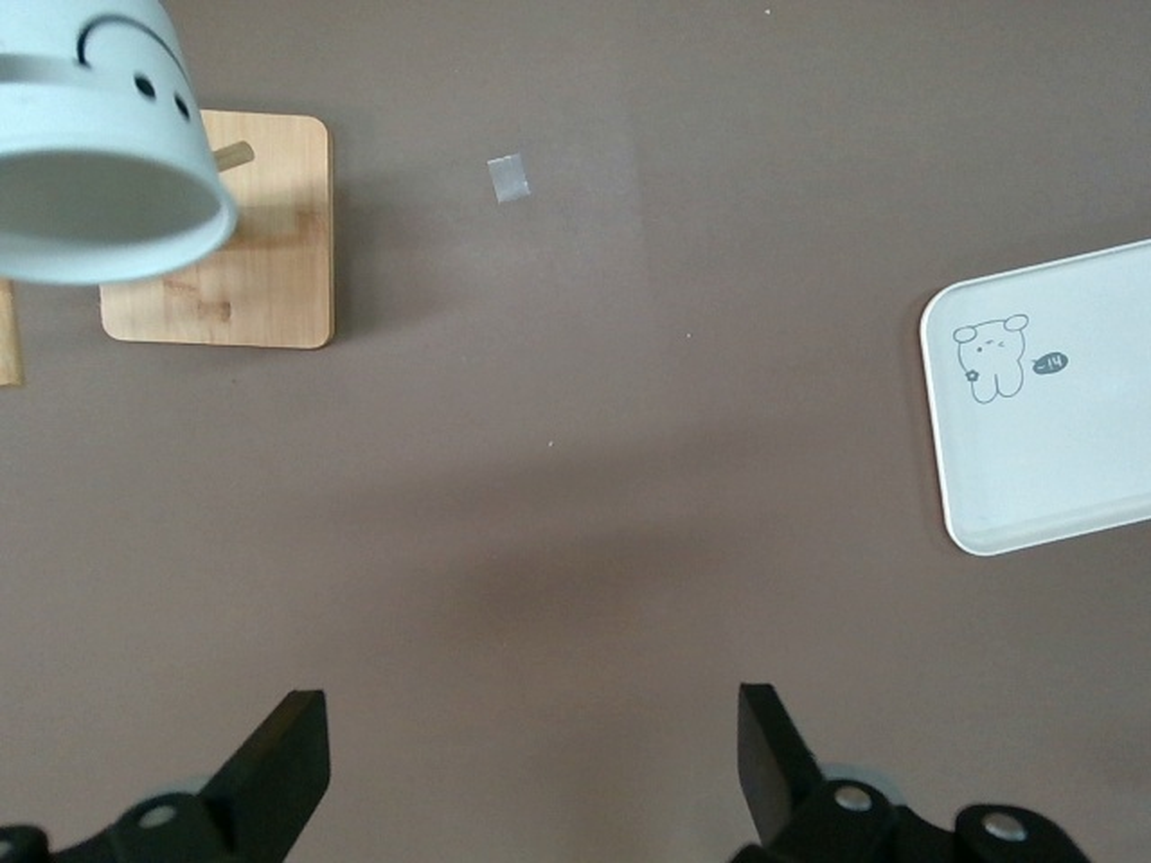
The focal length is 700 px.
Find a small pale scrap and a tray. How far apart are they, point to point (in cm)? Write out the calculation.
Small pale scrap: at (509, 178), depth ≈ 50.0 cm
Tray: at (1036, 351), depth ≈ 53.7 cm
Difference across the image ≈ 42.2 cm
Depth difference = 53.7 - 50.0 = 3.7 cm
Distance = sqrt(difference across the image^2 + depth difference^2) = sqrt(42.2^2 + 3.7^2) = 42.4 cm
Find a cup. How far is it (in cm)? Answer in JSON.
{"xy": [114, 196], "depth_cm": 27.3}
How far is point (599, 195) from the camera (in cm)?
50.5
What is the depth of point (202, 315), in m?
0.49
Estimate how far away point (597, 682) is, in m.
0.57
